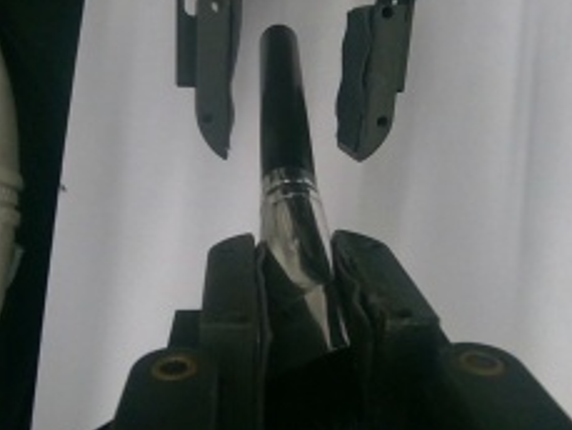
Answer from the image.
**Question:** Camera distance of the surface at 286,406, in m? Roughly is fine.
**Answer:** Around 0.08 m.

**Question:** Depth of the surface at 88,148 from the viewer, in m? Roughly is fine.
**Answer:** The surface at 88,148 sits about 0.24 m away.

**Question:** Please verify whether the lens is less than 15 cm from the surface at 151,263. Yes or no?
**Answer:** no

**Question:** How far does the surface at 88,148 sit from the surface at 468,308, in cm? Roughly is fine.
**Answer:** They're about 18 cm apart.

